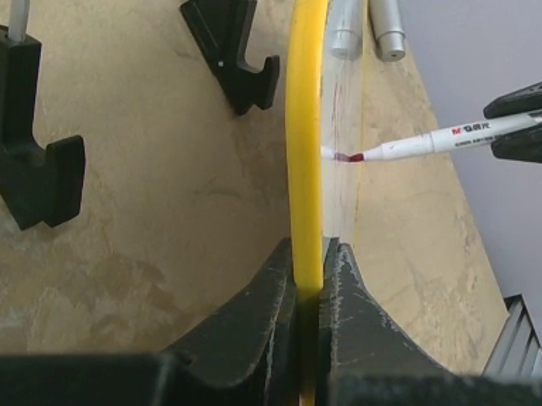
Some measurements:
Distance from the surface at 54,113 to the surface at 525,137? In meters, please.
roughly 0.189 m
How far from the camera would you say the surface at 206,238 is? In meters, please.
roughly 0.279 m
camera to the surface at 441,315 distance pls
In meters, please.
roughly 0.477 m
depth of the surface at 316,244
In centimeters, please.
roughly 10.4 cm
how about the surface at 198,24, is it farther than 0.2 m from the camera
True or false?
true
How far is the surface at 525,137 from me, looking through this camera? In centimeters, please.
roughly 20.5 cm
